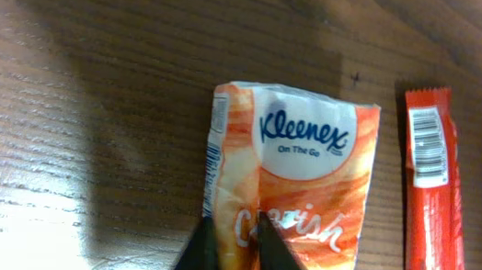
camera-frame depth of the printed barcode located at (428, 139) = 12 centimetres
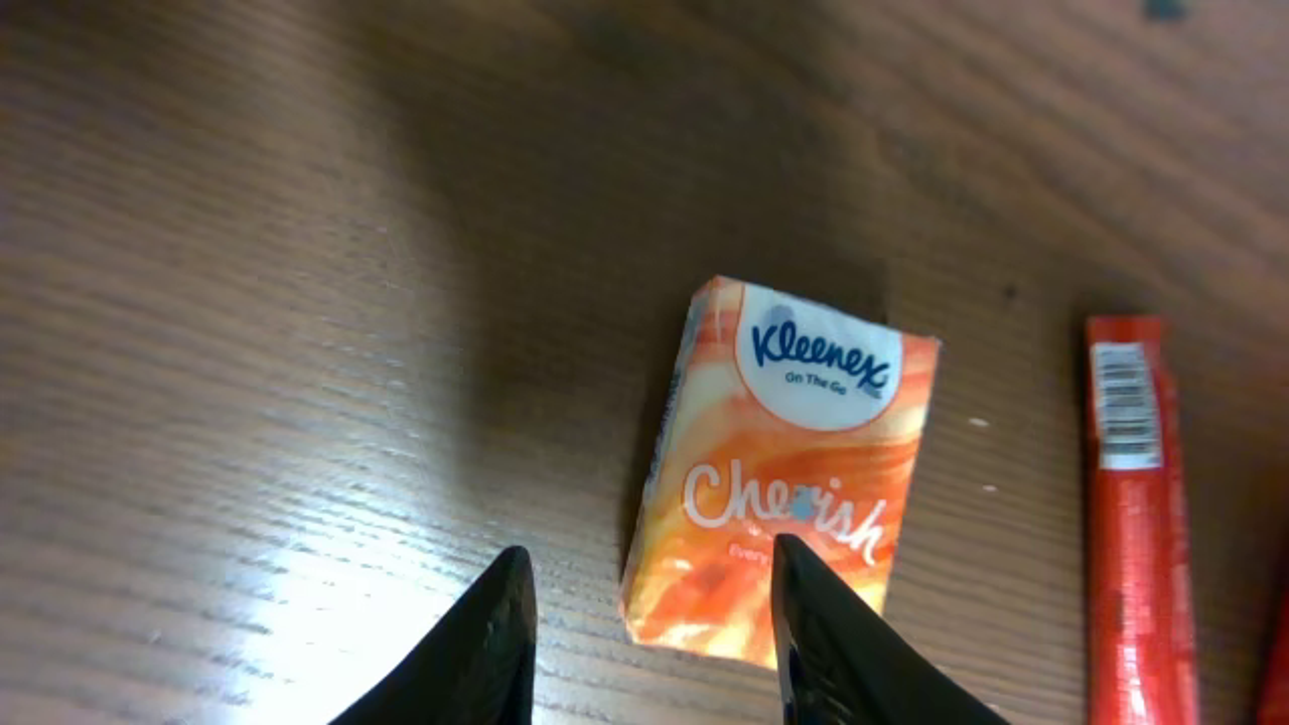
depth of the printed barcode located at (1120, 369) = 17 centimetres
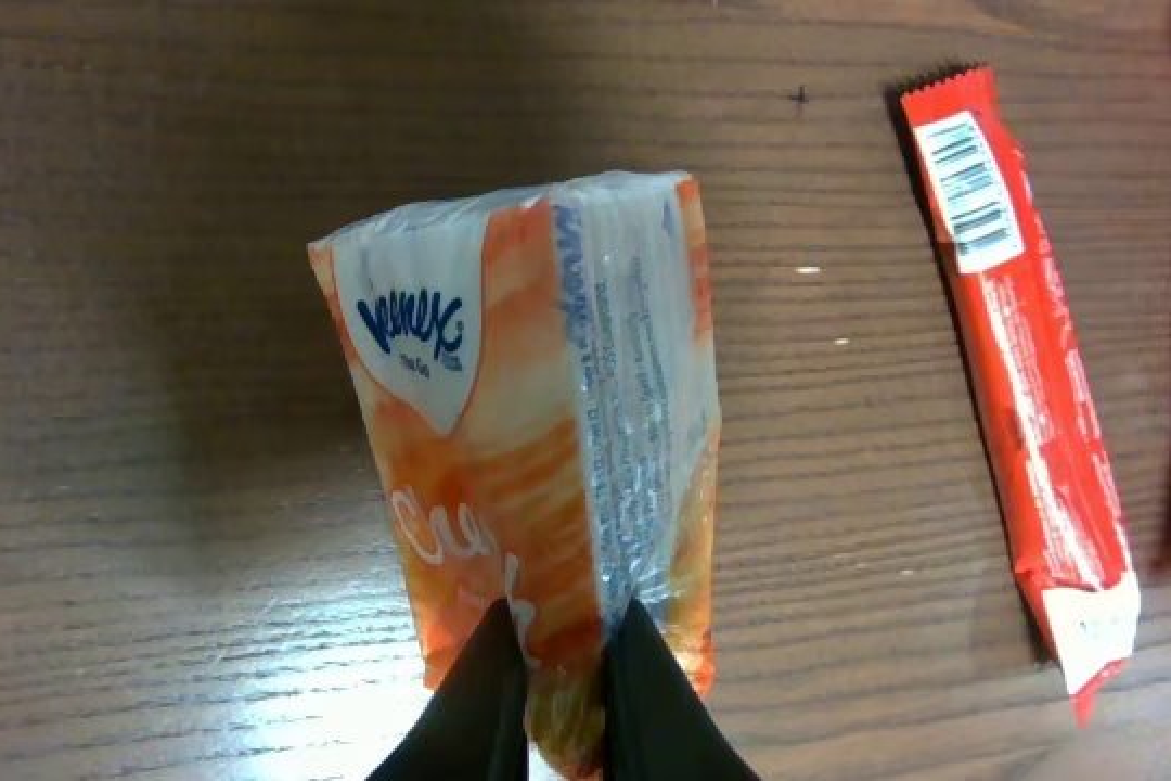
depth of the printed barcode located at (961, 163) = 15 centimetres
